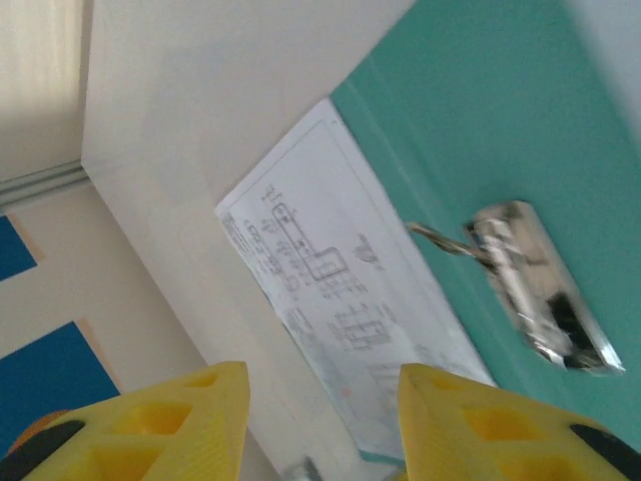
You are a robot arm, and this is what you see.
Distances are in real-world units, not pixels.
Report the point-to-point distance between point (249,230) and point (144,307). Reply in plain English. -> As the crow flies, point (249,230) to point (144,307) is 42.8 cm.
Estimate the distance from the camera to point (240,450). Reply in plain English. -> The photo places point (240,450) at a depth of 8.7 cm.
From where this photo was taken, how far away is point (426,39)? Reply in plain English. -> Along the camera's viewing axis, point (426,39) is 18.9 cm out.
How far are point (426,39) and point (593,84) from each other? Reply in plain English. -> Going straight from point (426,39) to point (593,84) covers 7.6 cm.
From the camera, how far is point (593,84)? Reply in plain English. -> In this image, the depth of point (593,84) is roughly 15.2 cm.
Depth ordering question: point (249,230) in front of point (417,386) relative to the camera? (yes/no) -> No.
